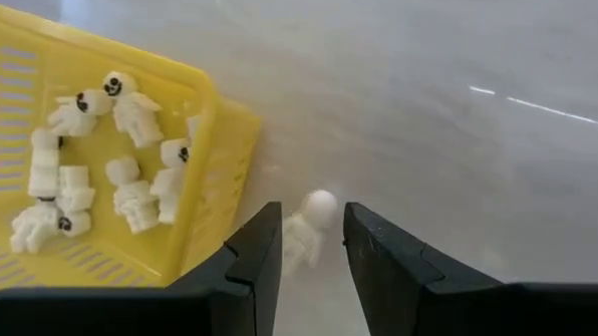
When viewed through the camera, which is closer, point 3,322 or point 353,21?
point 3,322

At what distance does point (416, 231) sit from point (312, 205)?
0.037 meters

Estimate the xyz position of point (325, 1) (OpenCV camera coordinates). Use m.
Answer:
(0.009, -0.058, 0.113)

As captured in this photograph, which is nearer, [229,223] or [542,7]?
[542,7]

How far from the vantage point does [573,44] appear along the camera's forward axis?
0.092m

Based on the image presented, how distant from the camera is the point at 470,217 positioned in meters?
0.106

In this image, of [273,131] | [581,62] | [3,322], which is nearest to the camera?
[3,322]

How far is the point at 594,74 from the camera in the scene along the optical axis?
0.091m

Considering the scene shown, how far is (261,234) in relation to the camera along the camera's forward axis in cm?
8.0

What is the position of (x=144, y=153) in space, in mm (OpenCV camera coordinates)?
(-66, -6, 138)

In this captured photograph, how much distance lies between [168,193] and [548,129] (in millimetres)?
129

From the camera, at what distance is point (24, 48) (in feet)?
0.461

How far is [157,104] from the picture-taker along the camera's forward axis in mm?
130

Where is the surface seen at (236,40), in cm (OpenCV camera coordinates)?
(-2.4, -4.9, 12.5)

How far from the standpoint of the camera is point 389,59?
0.108 m

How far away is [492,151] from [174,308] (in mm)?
102

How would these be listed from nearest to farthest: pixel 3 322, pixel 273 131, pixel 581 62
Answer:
pixel 3 322, pixel 581 62, pixel 273 131

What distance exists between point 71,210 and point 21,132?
0.049 m

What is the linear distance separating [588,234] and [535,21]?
0.208ft

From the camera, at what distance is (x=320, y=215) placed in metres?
0.122

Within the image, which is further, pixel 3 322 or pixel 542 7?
pixel 542 7

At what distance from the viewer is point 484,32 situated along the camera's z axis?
0.099 metres
